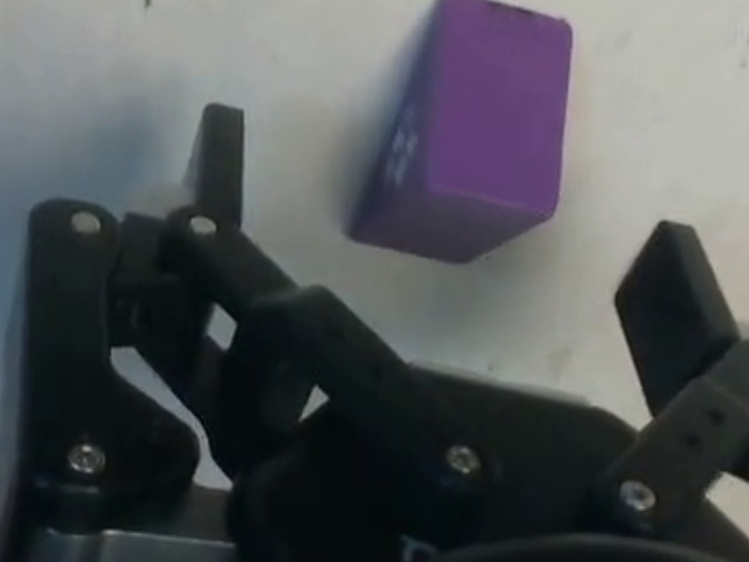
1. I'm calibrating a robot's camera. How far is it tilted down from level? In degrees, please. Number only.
56
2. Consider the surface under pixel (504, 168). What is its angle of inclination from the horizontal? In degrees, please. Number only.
46
